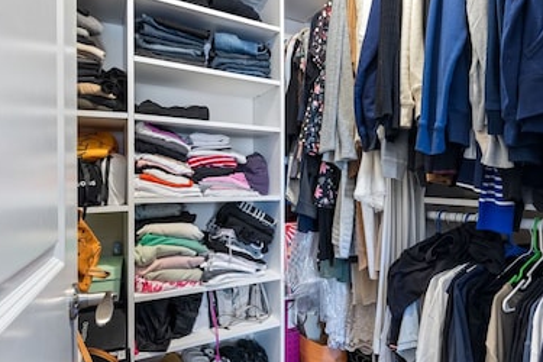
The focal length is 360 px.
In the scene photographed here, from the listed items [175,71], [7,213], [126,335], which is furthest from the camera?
[175,71]

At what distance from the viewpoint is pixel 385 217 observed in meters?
1.25

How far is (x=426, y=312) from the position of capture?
3.37ft

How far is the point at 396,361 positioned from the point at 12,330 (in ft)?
4.11

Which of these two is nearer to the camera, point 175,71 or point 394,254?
point 394,254

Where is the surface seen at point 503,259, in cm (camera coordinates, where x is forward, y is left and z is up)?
(100, -73, -25)

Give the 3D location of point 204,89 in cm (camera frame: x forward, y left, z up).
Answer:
(196, 31, 47)

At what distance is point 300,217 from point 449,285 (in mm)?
835

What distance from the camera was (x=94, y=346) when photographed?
1.30 m

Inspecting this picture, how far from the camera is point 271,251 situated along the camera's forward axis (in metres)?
1.90

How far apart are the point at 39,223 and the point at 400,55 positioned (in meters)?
0.95

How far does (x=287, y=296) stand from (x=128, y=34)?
1.36m

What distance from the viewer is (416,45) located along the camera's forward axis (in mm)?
988

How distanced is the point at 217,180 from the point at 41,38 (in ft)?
4.12

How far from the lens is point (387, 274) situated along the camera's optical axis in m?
1.26

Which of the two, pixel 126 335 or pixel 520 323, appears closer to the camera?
pixel 520 323

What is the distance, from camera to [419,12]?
1.00 meters

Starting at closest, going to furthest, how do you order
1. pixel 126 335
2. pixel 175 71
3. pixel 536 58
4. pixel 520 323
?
pixel 536 58
pixel 520 323
pixel 126 335
pixel 175 71

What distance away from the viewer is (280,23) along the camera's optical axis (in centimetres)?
182

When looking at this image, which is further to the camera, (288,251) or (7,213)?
(288,251)

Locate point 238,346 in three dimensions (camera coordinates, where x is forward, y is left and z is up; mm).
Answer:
(1917, 147, -863)

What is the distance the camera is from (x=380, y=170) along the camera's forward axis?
4.12 feet

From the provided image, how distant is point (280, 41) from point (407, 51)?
936 mm
